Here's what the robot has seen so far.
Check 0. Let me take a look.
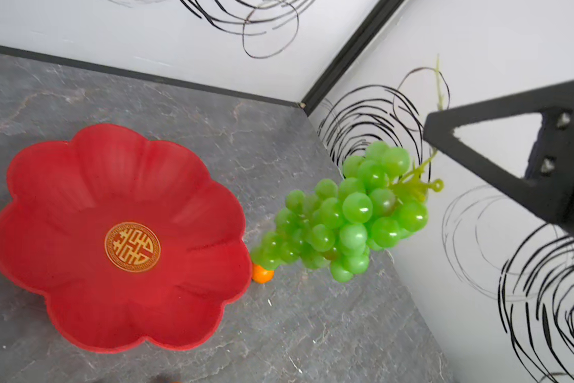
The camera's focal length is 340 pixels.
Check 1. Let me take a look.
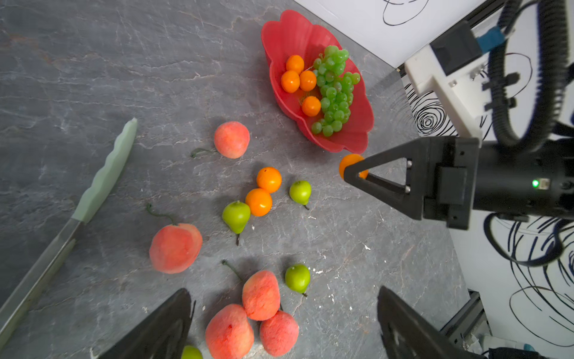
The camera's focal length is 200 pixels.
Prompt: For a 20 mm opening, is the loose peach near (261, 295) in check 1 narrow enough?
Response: no

